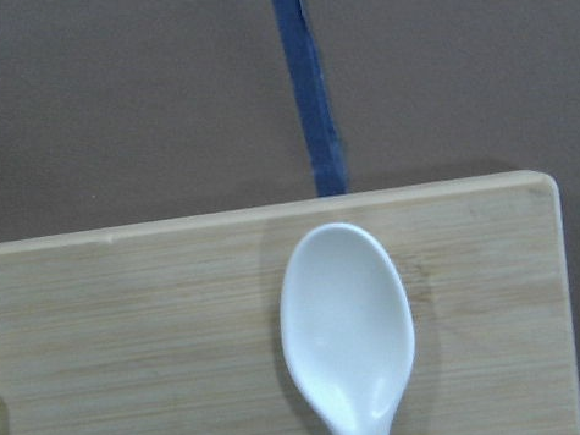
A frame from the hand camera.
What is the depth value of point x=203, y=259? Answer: 5.9in.
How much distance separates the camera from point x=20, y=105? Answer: 6.5in.
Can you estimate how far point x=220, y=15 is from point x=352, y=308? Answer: 3.5in.
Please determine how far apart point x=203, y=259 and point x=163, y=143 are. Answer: 1.5in.
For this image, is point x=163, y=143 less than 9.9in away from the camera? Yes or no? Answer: Yes.
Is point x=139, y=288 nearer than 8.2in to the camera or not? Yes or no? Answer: Yes.
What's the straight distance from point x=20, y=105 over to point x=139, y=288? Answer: 2.6in.
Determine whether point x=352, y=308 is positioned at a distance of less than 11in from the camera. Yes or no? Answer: Yes.
